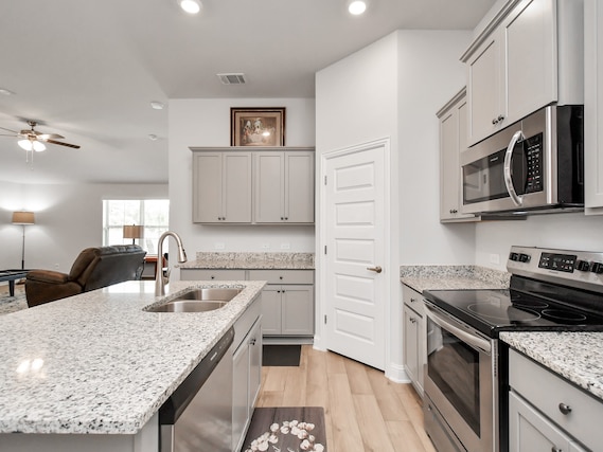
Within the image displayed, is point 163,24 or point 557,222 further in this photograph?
point 163,24

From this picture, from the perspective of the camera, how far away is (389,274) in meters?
2.70

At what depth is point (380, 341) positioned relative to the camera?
2747 millimetres

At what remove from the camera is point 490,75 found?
5.52ft

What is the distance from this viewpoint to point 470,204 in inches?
76.3

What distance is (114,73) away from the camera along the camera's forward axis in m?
3.58

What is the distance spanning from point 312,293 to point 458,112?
2242 mm

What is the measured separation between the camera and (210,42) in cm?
299

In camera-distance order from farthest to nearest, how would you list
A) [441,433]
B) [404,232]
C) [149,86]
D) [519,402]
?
[149,86] > [404,232] > [441,433] > [519,402]

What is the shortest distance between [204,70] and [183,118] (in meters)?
0.90

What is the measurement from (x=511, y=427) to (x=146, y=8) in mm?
3505

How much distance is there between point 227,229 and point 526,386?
3573mm

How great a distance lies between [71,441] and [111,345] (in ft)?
1.21

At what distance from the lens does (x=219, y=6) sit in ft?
8.24

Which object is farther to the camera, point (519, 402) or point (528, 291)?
point (528, 291)

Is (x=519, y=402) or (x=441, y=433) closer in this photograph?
(x=519, y=402)

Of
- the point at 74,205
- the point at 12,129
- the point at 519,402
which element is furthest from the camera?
the point at 74,205

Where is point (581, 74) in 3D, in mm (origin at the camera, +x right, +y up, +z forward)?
(1111, 601, 1195)

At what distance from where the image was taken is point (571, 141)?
1.20m

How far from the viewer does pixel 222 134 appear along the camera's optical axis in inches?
164

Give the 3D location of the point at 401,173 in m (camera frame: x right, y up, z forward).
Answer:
(0.87, 0.46, 2.67)

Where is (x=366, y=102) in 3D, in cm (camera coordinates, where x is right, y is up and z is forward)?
(62, 118, 296)

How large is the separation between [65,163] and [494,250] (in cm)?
868
